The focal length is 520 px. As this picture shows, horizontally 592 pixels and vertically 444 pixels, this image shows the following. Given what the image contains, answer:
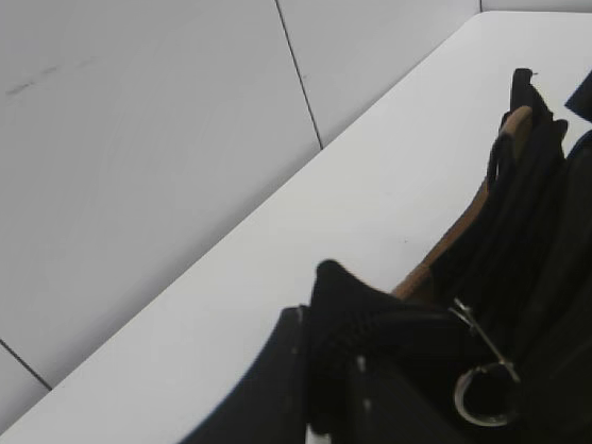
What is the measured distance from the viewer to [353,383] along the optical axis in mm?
85

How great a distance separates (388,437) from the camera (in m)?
0.070

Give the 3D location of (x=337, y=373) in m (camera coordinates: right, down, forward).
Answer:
(0.007, 0.026, 0.091)

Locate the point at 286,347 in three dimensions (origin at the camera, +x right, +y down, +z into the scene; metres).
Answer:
(-0.002, 0.023, 0.098)

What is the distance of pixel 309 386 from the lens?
0.301 ft

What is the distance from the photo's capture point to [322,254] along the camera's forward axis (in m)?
0.530

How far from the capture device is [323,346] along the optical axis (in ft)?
0.322

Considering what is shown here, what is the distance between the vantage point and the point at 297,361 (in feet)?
0.303

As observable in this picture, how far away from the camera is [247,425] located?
74mm

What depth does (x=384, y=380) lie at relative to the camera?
3.48 inches

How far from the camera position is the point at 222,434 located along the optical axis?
71mm
